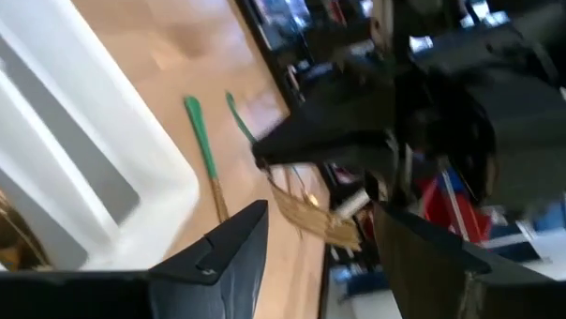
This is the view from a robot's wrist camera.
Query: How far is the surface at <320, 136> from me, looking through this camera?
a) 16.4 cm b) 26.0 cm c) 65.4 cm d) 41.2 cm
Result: a) 16.4 cm
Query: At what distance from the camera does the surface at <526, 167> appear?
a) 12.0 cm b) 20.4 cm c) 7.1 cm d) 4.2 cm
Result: a) 12.0 cm
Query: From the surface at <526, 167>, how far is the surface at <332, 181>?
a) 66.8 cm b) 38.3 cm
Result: a) 66.8 cm
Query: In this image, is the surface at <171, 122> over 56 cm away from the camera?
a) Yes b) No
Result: b) No
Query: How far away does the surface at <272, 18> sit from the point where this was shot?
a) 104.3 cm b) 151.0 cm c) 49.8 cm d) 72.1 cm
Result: d) 72.1 cm
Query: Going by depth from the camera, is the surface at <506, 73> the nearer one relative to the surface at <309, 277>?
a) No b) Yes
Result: b) Yes
